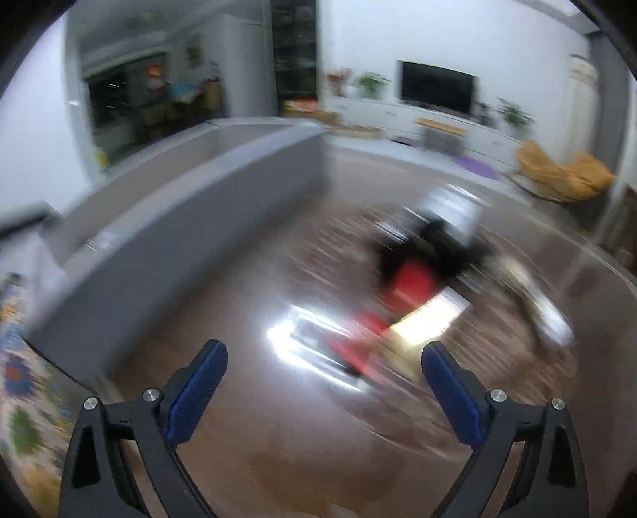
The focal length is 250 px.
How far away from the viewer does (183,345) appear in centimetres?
19.3

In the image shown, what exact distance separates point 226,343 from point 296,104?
121.66 inches

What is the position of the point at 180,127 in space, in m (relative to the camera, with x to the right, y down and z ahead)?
(-2.189, -2.132, 3.069)

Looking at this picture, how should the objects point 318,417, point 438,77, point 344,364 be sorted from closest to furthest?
point 318,417 < point 344,364 < point 438,77

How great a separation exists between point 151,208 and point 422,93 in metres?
2.746

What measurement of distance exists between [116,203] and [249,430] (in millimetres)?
455

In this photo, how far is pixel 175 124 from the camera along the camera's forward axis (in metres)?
3.021

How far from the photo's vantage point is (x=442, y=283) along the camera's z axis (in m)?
0.213

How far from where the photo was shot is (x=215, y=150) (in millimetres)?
511

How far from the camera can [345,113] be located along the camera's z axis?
8.170 ft

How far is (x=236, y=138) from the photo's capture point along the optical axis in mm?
479

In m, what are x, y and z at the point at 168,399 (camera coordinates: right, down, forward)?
(-0.050, 0.045, 0.060)

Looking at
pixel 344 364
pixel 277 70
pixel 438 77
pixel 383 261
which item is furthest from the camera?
pixel 277 70

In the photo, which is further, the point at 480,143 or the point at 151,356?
the point at 480,143

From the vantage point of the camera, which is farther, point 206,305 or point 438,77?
point 438,77

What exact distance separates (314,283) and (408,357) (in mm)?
115

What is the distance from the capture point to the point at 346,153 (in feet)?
1.786

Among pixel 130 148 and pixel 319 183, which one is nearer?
pixel 319 183

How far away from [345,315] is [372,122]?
107.65 inches

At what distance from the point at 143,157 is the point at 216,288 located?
1.164 feet

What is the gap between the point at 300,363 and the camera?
0.599 feet

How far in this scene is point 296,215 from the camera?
0.338 meters

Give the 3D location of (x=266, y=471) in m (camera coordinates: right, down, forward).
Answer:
(-0.036, 0.142, 0.118)
